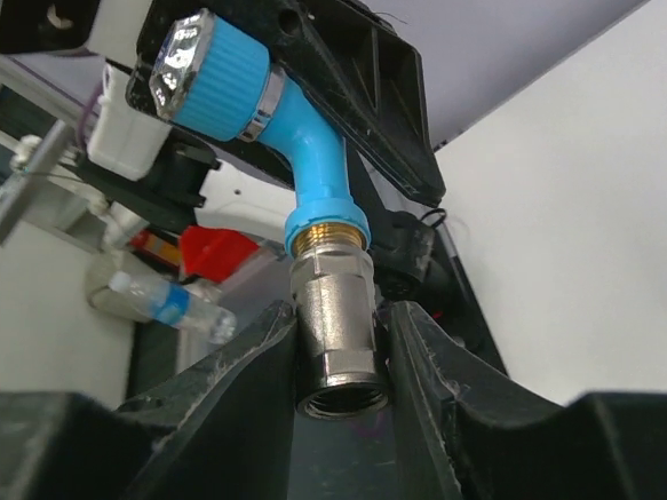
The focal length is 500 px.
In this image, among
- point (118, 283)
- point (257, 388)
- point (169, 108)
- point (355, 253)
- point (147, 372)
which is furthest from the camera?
point (147, 372)

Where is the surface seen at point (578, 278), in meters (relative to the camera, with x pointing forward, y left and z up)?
(0.523, -0.266, -0.031)

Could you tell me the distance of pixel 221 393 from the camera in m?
0.076

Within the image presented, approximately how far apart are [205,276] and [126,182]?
478 millimetres

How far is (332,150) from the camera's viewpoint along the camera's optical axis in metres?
0.168

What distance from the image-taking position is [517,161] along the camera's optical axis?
649 mm

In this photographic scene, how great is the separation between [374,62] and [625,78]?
54.9 centimetres

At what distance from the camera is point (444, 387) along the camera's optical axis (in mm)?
78

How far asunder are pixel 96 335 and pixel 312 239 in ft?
9.319

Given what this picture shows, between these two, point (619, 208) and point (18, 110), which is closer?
point (619, 208)

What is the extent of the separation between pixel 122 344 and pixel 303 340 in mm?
2940

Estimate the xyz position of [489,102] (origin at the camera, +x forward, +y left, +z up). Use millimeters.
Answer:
(759, -244, 231)

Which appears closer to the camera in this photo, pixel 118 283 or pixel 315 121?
pixel 315 121

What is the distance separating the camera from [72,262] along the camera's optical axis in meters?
2.763

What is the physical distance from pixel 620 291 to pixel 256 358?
19.66 inches

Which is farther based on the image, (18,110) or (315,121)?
(18,110)

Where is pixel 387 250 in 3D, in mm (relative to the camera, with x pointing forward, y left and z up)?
(523, -57, 0)

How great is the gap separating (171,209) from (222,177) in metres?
0.063

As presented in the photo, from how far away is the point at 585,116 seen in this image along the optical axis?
608mm

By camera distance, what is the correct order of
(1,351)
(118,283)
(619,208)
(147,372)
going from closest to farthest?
(619,208) → (118,283) → (1,351) → (147,372)

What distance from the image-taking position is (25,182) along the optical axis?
32.31 inches

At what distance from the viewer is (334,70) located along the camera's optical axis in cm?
16.9

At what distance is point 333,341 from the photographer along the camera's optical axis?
12.3cm
